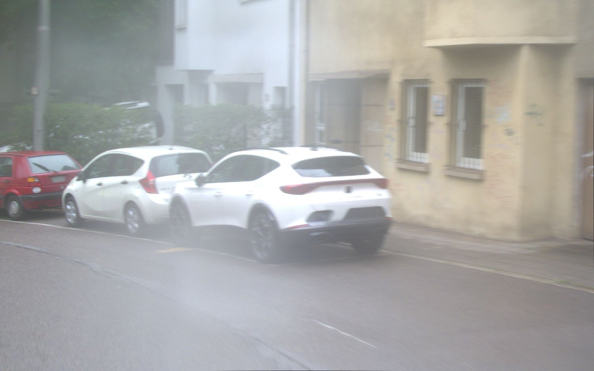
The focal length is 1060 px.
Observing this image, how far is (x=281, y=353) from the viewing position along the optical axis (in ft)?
27.0

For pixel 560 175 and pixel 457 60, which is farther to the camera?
pixel 457 60

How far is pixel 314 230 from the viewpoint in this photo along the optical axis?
44.1 ft

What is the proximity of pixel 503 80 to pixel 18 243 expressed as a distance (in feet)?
27.9

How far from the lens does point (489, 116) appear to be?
62.3 ft

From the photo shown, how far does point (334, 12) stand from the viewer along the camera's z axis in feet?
68.3

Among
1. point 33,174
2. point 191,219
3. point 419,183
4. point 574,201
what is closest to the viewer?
point 574,201

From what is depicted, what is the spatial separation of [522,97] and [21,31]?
27.1 m

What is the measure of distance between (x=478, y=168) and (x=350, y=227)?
337 cm

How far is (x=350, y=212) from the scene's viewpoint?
13658mm

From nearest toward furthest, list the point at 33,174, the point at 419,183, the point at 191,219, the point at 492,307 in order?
the point at 492,307, the point at 191,219, the point at 419,183, the point at 33,174

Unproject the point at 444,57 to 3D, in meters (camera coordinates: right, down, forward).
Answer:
(2.35, -1.96, 16.75)

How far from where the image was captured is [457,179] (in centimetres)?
1652

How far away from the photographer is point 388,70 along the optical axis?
18.7 meters

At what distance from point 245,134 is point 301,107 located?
4.50 ft

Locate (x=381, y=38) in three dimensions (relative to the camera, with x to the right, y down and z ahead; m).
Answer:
(1.54, -2.54, 18.88)

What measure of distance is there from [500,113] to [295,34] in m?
8.15

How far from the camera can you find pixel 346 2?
2036 cm

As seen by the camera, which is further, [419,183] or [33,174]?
[33,174]

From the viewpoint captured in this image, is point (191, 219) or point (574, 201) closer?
point (574, 201)

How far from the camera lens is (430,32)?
1719cm

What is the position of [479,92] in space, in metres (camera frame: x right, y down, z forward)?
(2.86, -1.37, 16.44)

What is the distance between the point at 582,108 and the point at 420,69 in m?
3.82
